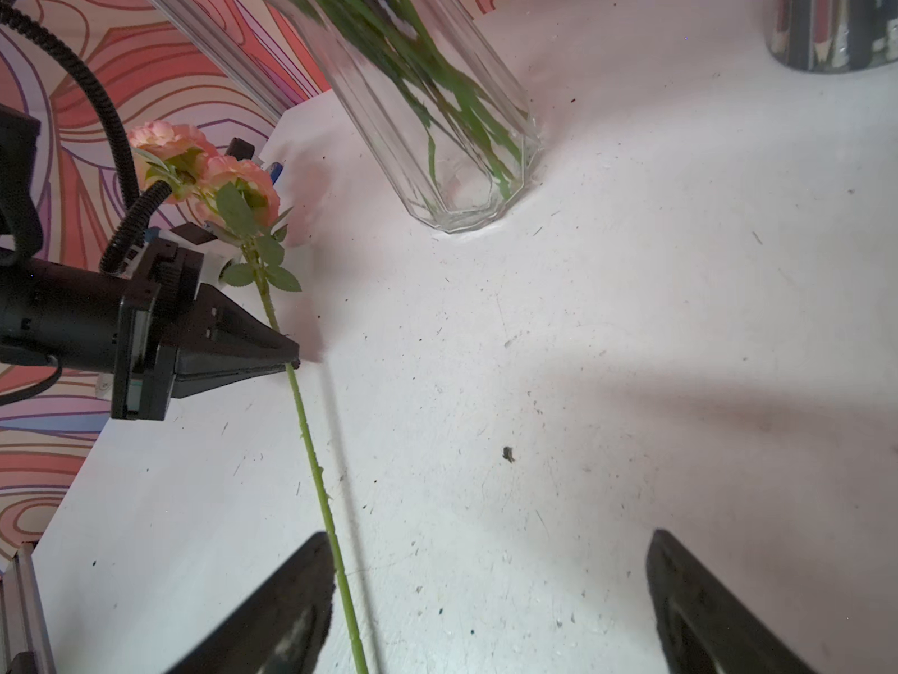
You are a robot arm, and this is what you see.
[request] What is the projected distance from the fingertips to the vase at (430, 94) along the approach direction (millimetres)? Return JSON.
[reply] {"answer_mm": 189}
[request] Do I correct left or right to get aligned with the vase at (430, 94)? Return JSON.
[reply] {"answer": "left"}
